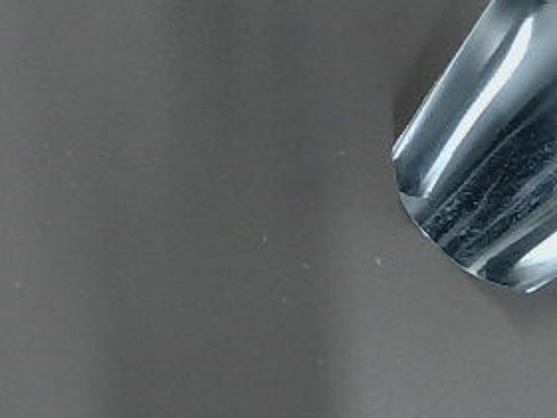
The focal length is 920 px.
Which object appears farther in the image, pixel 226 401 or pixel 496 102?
pixel 226 401

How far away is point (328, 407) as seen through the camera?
0.346m

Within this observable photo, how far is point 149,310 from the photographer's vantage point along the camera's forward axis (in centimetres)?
35.6

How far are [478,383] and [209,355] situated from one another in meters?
0.102

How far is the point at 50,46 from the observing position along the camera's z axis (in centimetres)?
36.1

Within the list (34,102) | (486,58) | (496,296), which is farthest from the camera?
(34,102)

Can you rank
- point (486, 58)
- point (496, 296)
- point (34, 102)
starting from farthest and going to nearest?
point (34, 102) > point (496, 296) > point (486, 58)

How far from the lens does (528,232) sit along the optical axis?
1.042ft

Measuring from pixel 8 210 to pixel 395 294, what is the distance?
0.153 m

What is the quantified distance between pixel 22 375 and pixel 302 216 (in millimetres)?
125

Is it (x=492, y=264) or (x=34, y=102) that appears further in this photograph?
(x=34, y=102)

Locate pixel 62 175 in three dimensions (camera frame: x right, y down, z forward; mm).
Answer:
(-83, -13, 361)

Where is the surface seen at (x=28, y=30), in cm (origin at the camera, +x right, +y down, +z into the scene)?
(-9.6, -6.9, 36.2)

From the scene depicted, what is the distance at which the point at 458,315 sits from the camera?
337 mm

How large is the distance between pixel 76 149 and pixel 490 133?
15.8 centimetres

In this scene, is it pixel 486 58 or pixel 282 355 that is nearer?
pixel 486 58

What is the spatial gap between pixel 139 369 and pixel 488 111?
16.3cm

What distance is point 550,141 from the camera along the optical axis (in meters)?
0.313

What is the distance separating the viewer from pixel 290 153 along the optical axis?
34.6 cm

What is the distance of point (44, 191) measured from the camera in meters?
0.362

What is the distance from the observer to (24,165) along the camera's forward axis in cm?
36.4

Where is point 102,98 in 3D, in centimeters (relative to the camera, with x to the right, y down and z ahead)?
(-6.7, -4.3, 35.8)

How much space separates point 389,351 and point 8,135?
0.553ft
